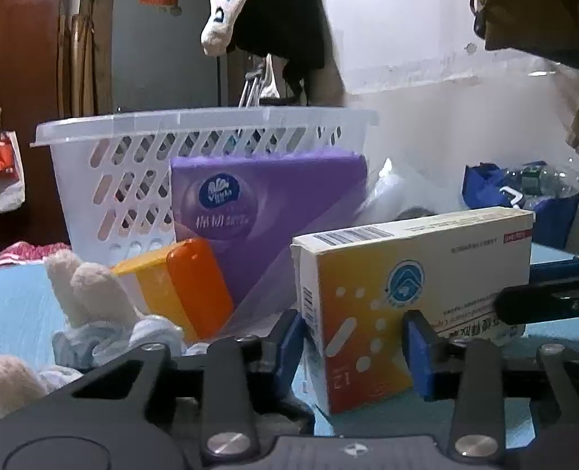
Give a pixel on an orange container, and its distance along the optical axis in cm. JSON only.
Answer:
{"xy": [183, 286], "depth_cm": 19.7}

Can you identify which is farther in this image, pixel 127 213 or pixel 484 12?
pixel 484 12

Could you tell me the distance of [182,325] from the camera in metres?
0.198

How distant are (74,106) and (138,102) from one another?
0.440 meters

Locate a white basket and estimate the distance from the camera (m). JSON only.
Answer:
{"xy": [138, 163], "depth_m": 0.280}

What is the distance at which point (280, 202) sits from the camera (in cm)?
23.9

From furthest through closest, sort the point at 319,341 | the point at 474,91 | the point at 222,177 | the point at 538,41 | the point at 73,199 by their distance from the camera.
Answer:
the point at 474,91
the point at 538,41
the point at 73,199
the point at 222,177
the point at 319,341

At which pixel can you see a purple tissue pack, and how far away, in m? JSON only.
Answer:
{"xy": [268, 225], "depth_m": 0.238}

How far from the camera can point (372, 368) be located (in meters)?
0.148

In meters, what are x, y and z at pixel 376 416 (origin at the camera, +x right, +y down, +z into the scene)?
(0.032, 0.071, 0.149)

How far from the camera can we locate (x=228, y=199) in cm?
23.1

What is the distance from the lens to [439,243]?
154mm

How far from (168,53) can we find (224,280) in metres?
2.741

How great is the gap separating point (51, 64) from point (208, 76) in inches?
44.20

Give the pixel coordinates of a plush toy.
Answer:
[71,320]

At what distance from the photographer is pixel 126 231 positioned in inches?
11.69

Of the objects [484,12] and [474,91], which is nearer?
[484,12]

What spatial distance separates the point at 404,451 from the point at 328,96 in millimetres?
1543

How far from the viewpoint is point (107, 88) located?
2.450 metres

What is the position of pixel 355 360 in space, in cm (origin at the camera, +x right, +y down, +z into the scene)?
(2.3, 4.6, 14.5)

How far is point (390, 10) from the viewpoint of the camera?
110.9 cm
